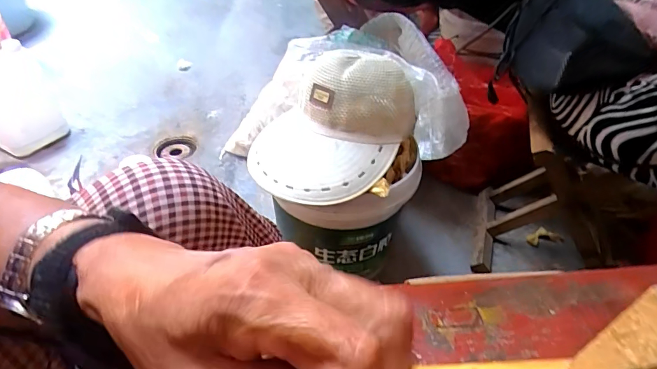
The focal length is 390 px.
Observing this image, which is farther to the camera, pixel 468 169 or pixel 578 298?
pixel 468 169

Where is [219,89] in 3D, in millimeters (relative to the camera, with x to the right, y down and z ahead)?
(-370, -322, 1323)

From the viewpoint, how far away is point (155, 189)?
297 mm

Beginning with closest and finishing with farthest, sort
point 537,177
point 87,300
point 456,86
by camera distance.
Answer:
point 87,300 < point 456,86 < point 537,177

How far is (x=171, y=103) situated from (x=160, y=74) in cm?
19.8

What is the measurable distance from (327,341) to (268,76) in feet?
3.956

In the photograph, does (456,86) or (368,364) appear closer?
(368,364)

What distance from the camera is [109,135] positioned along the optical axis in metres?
1.153

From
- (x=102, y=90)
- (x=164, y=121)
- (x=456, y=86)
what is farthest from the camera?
(x=102, y=90)

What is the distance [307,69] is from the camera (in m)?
0.744

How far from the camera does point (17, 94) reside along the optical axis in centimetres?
121.8

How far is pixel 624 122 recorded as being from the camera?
0.522 m

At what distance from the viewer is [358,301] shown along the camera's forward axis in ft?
0.441

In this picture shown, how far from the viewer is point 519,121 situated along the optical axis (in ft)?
2.812

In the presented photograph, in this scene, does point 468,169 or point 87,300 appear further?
point 468,169

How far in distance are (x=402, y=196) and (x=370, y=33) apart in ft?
1.741

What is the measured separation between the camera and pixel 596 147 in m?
0.565

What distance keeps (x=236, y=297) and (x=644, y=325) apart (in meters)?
0.171

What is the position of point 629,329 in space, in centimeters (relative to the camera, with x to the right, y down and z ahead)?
(13.4, 6.5, 17.4)

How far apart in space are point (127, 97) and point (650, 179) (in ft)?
4.960

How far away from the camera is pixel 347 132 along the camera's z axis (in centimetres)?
57.5

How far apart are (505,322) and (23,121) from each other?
1416mm

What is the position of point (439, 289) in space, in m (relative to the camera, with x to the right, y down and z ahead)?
(0.075, 0.071, 0.265)
